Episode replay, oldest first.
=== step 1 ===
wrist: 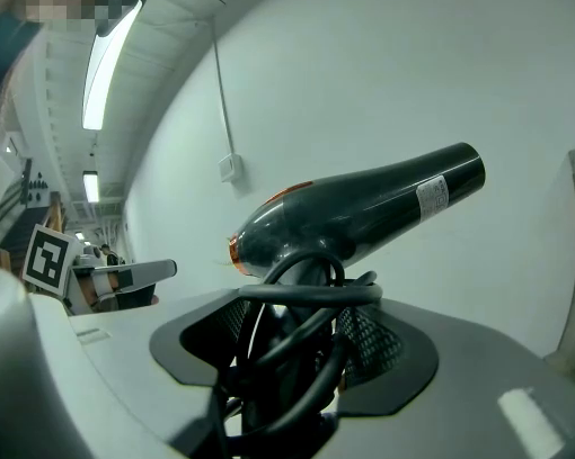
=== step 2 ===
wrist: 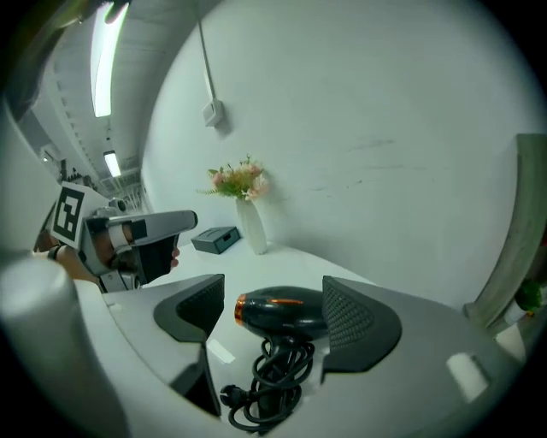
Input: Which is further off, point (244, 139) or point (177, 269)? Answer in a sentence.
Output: Of point (244, 139) and point (177, 269), the one sitting further away is point (177, 269).
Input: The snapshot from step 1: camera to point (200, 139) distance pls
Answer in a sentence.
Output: The camera is separated from point (200, 139) by 73.8 cm.
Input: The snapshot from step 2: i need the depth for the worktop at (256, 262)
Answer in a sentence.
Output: The range from the camera to the worktop at (256, 262) is 42.0 cm.
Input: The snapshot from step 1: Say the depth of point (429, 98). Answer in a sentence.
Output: The camera is separated from point (429, 98) by 24.0 cm.
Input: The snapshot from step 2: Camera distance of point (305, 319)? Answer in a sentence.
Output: The depth at point (305, 319) is 13.5 cm.
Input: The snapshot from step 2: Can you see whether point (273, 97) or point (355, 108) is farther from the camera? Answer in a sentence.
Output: Of point (273, 97) and point (355, 108), the one sitting further away is point (273, 97).
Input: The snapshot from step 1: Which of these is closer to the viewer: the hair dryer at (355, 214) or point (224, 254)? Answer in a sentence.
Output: Of the hair dryer at (355, 214) and point (224, 254), the shallower in depth is the hair dryer at (355, 214).
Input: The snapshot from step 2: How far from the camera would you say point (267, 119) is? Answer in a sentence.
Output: Along the camera's viewing axis, point (267, 119) is 34.5 cm out.
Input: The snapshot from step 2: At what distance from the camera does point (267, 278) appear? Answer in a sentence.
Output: The camera's distance to point (267, 278) comes out to 33.9 cm.
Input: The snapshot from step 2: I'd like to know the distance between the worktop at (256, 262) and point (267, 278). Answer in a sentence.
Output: The real-world distance between the worktop at (256, 262) and point (267, 278) is approximately 9.2 cm.
